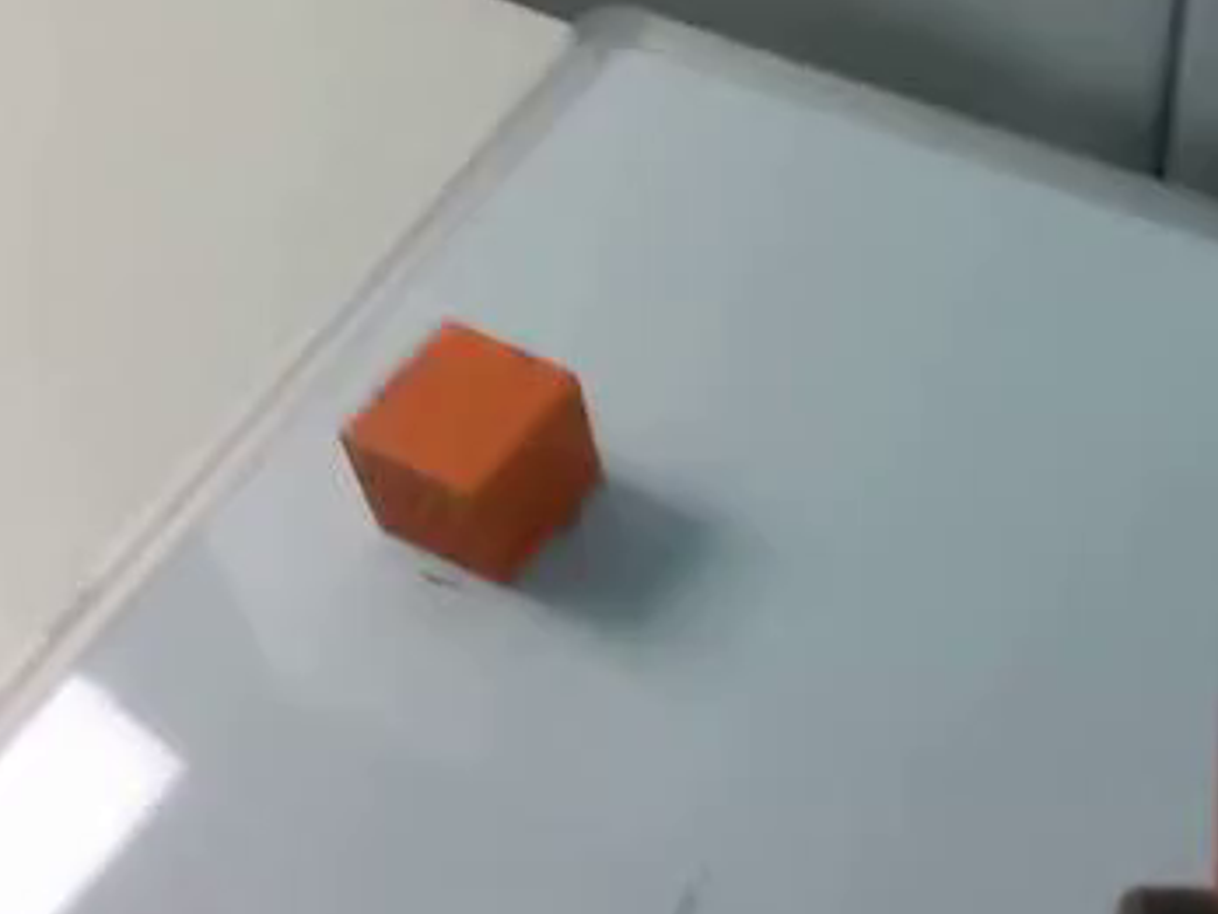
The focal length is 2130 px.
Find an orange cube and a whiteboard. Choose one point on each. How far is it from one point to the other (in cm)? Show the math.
Orange cube: pixel (474, 457), depth ≈ 60.6 cm
Whiteboard: pixel (645, 894), depth ≈ 58.1 cm
Offset in the image plane ≈ 13.0 cm
Depth offset = 60.6 - 58.1 = 2.5 cm
Total distance = √(offset in the image plane² + depth offset²) = √(13.0² + 2.5²) = 13.2 cm
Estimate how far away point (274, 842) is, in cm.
59.4
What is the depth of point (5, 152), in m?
0.774
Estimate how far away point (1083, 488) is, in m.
0.660
